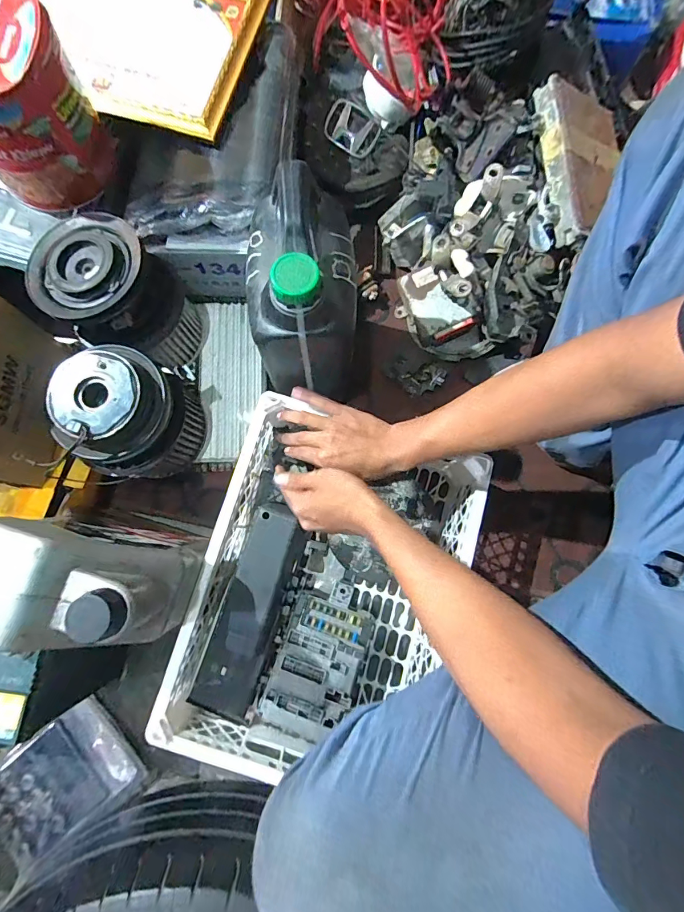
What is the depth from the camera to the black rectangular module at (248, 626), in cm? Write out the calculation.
Edges: (286, 508), (214, 714)
Physical span across the line of sight ≈ 29.1 cm
Span in pixels = √((286 - 214)² + (714 - 508)²) = 218 px
Focal length ≈ 410 px
Depth = focal length × physical span / span in pixels = 410 × 29.1 / 218 = 54.7 cm
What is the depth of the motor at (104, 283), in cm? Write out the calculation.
Edges: (40, 238), (204, 345)
Physical span across the line of sight ≈ 27.3 cm
Span in pixels = √((204 - 40)² + (345 - 238)²) = 196 px
Depth = focal length × physical span / span in pixels = 410 × 27.3 / 196 = 57.1 cm
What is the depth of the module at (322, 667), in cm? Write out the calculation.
Edges: (343, 607), (296, 736)
Physical span across the line of sight ≈ 18.3 cm
Span in pixels = √((343 - 296)² + (736 - 607)²) = 137 px
Depth = focal length × physical span / span in pixels = 410 × 18.3 / 137 = 54.8 cm
